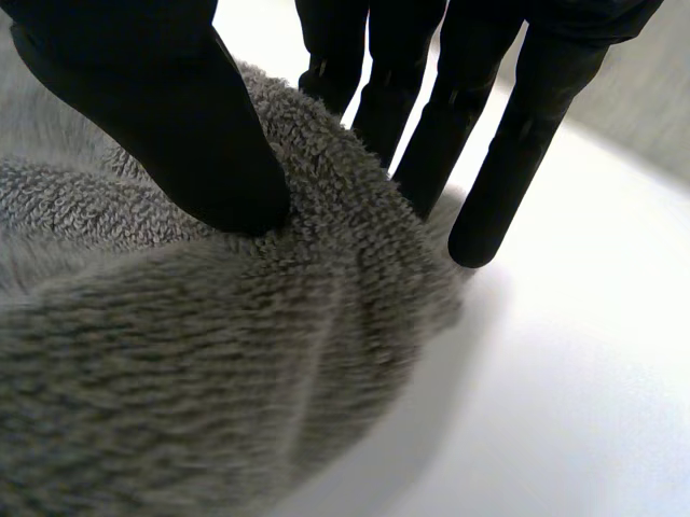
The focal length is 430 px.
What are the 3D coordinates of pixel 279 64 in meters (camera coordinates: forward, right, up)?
(0.336, -0.049, 0.152)

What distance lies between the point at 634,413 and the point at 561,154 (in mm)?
296

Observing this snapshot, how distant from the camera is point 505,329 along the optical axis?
19.2cm

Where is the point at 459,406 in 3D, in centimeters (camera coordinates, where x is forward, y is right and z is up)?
(15.4, 4.3, -5.5)

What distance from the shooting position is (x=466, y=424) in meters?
0.149

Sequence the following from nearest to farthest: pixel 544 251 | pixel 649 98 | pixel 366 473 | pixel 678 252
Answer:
pixel 366 473 → pixel 544 251 → pixel 678 252 → pixel 649 98

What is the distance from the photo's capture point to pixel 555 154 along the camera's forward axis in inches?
15.81

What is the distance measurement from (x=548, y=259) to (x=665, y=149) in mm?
316

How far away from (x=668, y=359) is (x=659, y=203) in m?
0.247

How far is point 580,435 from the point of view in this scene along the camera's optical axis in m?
0.161

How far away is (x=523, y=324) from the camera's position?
7.81 inches

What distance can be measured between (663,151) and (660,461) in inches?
15.89

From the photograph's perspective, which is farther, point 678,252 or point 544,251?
point 678,252

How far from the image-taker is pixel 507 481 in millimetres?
138

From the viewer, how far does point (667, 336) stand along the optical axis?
0.754 ft

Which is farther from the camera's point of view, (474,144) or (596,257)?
(474,144)

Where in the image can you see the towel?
[216, 355]

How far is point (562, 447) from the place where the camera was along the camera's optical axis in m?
0.155
